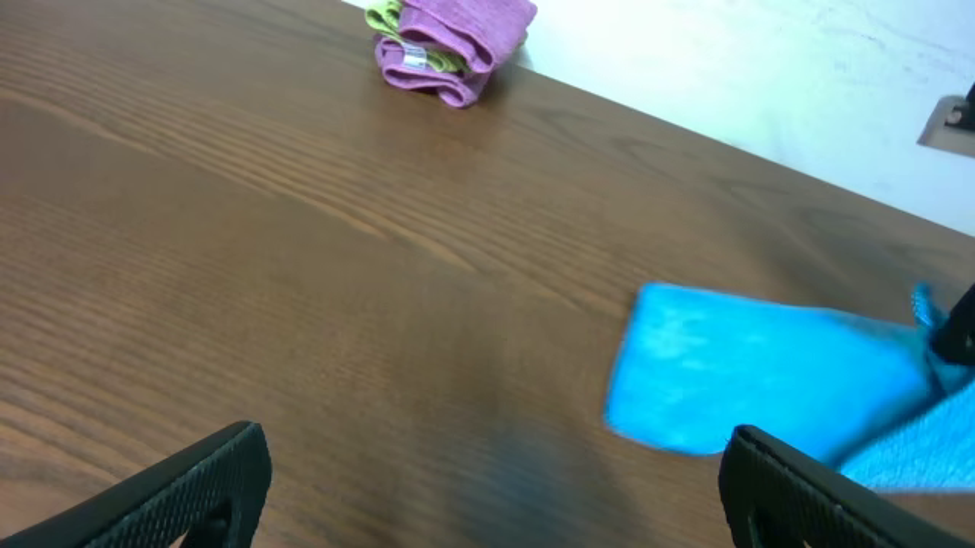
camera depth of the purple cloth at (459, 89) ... 45.8cm
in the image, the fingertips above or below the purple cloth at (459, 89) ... below
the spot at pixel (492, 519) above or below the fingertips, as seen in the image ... below
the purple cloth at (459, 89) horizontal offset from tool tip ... left by 3.1cm
